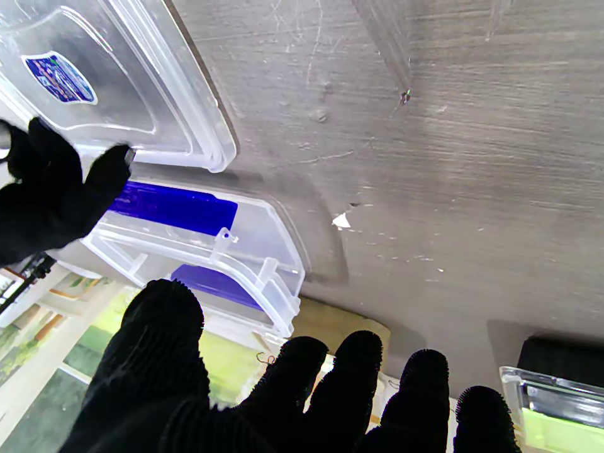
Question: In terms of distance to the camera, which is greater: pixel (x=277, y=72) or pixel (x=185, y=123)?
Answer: pixel (x=185, y=123)

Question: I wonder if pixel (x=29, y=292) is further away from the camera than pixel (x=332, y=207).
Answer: yes

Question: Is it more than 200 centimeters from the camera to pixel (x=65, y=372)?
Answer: no

